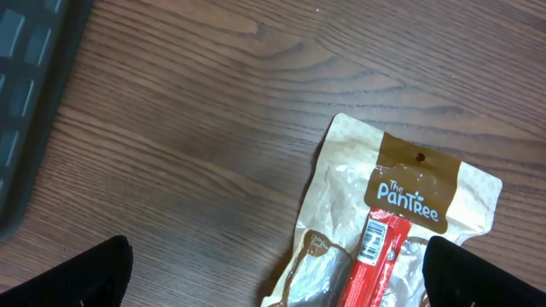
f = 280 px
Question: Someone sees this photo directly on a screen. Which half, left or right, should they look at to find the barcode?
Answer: Right

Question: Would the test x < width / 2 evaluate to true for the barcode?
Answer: No

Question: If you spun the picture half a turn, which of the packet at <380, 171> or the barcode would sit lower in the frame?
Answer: The packet

